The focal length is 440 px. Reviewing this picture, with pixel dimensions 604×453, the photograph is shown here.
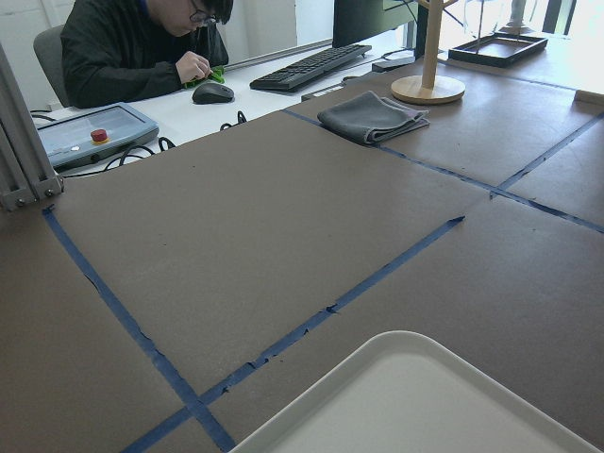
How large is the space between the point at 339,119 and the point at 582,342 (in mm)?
450

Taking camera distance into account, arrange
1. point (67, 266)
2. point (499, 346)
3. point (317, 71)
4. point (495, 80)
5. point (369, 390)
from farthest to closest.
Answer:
1. point (317, 71)
2. point (495, 80)
3. point (67, 266)
4. point (499, 346)
5. point (369, 390)

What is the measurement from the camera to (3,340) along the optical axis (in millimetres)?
357

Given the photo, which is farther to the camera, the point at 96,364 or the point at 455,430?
the point at 96,364

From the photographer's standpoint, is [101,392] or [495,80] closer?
[101,392]

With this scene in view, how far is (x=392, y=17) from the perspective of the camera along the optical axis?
1065mm

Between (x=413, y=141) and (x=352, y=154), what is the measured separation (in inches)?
3.81

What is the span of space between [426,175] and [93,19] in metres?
1.038

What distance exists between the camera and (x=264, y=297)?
1.250 feet

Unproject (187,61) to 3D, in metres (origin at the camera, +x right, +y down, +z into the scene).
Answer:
(-0.313, -0.455, 1.194)

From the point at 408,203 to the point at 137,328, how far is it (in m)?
0.308

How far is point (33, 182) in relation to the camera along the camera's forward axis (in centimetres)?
51.8

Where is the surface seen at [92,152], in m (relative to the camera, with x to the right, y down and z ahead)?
(-0.403, -0.147, 0.840)

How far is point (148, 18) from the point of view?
1.242m

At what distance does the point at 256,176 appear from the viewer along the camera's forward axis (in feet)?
1.865

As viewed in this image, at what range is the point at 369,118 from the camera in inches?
26.25

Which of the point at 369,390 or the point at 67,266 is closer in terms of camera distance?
the point at 369,390

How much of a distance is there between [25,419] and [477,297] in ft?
1.145

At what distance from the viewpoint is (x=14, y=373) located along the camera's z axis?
32.9cm

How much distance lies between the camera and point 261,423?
285mm

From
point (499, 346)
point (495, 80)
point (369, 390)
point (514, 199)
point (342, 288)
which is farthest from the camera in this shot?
point (495, 80)

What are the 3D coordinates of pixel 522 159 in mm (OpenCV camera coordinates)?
(282, -89, 563)

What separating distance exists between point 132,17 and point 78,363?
45.43 inches
